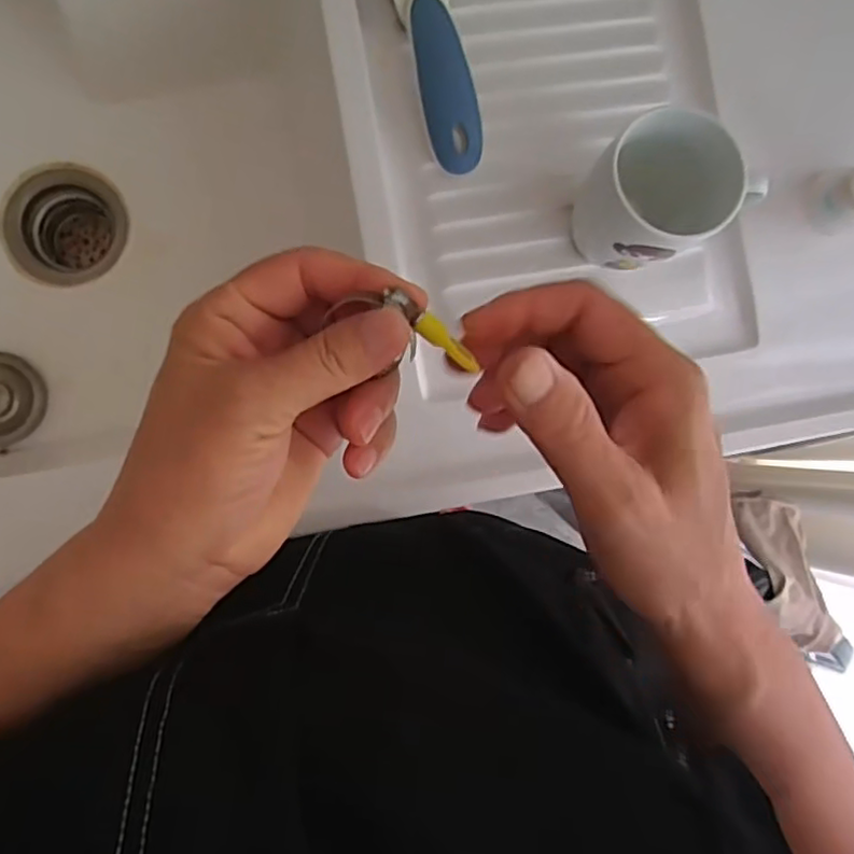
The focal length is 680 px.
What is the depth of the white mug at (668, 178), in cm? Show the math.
Edge pixels: (577, 251), (731, 135)
Physical size ≈ 12.1 cm
Apparent size = sqrt((731 - 577)^2 + (251 - 135)^2) = 193 px
Depth = focal length * physical size / apparent size = 680 * 12.1 / 193 = 42.6 cm
